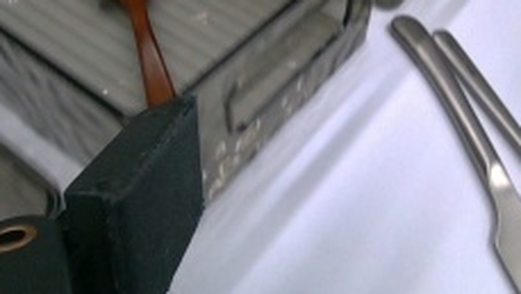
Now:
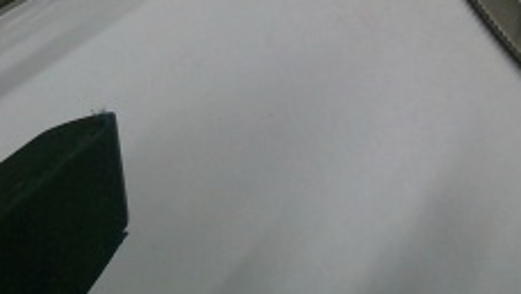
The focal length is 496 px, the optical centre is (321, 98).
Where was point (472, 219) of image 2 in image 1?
out of view
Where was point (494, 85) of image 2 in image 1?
out of view
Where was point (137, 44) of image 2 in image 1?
out of view
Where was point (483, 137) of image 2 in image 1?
out of view
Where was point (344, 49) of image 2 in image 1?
out of view
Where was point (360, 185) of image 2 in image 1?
out of view
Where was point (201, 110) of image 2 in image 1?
out of view
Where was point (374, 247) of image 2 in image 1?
out of view
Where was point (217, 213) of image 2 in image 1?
out of view
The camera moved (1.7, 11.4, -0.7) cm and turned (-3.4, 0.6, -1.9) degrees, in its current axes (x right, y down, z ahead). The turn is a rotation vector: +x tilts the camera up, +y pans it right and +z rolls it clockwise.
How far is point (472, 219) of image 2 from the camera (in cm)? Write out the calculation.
Same point in image 1: out of view, so can't triangulate
Depth by eye ≈ 14.9 cm
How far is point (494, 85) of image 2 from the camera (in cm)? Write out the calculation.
Same point in image 1: out of view, so can't triangulate
Depth by eye ≈ 18.1 cm
